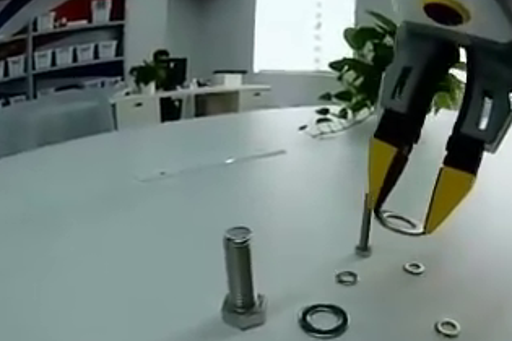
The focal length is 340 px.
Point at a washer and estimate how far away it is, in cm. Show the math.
Location: (327, 309)
Edges: (299, 321), (347, 321)
Span in pixels = 347 - 299 = 48 px
True span ≈ 3.3 cm
Distance = focal length * true span / span in pixels = 340 * 3.3 / 48 = 23.4 cm
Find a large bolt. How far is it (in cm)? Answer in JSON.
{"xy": [244, 306], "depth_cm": 22.3}
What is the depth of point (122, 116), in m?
2.470
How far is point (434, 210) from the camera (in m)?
0.201
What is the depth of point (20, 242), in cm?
30.7
